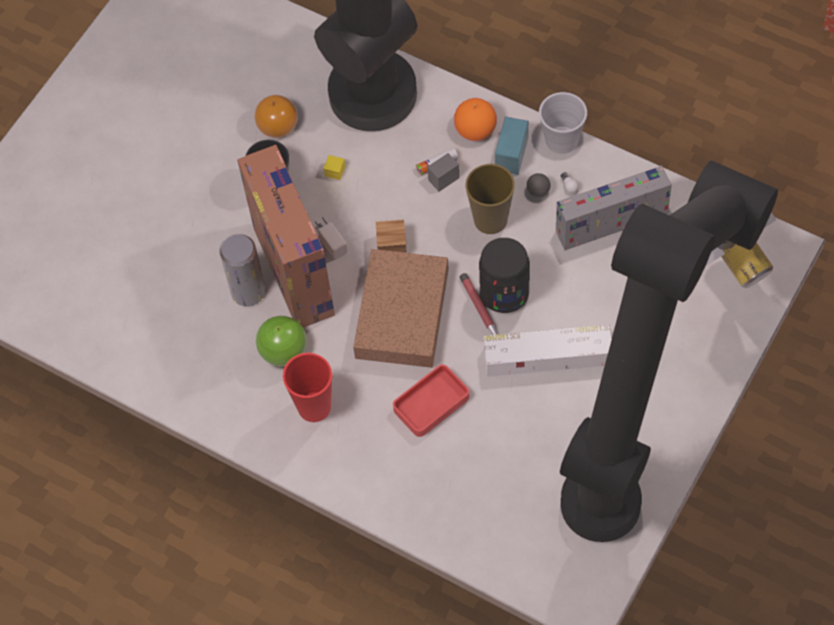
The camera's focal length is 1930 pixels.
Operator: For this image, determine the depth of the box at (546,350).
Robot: 9.1 feet.
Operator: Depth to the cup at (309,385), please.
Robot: 9.1 feet.
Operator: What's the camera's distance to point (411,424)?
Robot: 9.0 feet.
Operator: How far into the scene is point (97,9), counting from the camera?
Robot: 14.0 feet.
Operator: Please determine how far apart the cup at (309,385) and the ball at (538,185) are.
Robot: 1.5 feet.
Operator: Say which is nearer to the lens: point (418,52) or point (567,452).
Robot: Point (567,452).
